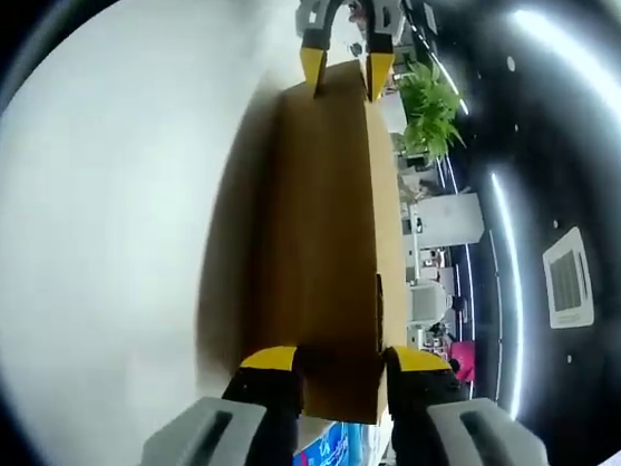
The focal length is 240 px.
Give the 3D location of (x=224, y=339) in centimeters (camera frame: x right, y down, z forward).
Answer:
(-5.5, 6.5, 12.8)

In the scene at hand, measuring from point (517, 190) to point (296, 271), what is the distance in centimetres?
384.1

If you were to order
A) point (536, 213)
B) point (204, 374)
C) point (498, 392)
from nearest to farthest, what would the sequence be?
point (204, 374), point (536, 213), point (498, 392)

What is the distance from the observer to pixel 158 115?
3.90 inches

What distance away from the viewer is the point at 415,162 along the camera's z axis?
14.507 feet

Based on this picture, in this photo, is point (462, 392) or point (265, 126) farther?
point (265, 126)

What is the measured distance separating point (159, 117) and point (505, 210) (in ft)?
13.824

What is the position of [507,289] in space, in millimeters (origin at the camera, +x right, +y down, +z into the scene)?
(3277, 922, 2807)

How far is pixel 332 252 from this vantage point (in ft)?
0.396

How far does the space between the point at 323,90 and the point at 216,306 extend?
18.5 centimetres

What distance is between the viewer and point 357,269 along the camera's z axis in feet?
0.365

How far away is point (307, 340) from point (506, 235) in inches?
163.46

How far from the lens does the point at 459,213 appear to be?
4.024 metres

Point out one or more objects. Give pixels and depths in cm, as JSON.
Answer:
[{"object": "green plant", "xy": [429, 107], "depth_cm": 59.8}]

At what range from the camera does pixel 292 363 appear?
0.086m

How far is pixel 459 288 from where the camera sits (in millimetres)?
4098

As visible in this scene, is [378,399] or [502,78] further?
[502,78]

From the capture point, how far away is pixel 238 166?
159mm
